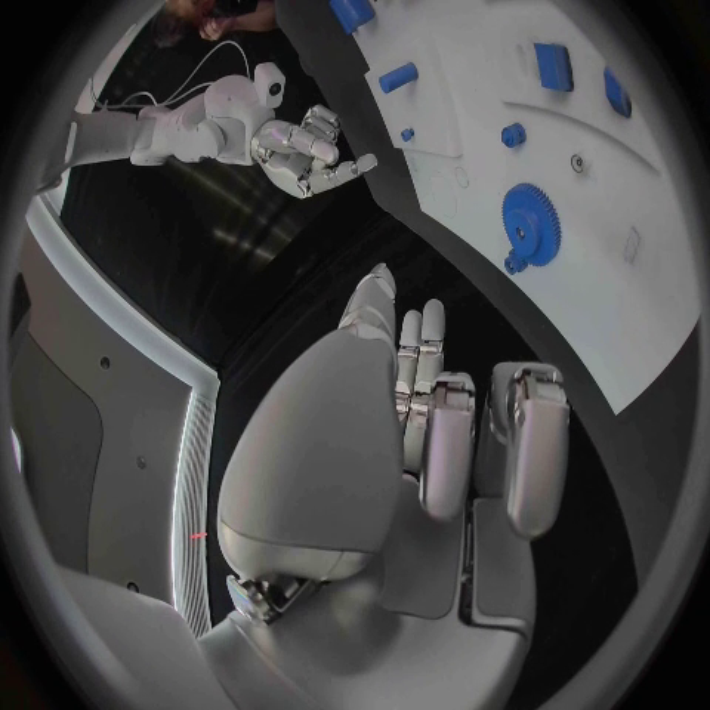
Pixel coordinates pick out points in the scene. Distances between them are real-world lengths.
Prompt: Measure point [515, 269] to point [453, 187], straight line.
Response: 11.7 centimetres

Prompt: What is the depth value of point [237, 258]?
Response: 109.0 centimetres

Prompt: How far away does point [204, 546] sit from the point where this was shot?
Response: 79.2 centimetres

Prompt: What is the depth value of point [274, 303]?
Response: 140.7 centimetres

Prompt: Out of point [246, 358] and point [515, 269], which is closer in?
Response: point [515, 269]

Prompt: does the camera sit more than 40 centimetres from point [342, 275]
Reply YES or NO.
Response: YES

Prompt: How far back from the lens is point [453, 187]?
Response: 20.1 centimetres

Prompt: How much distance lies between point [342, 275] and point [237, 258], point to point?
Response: 70.6 centimetres

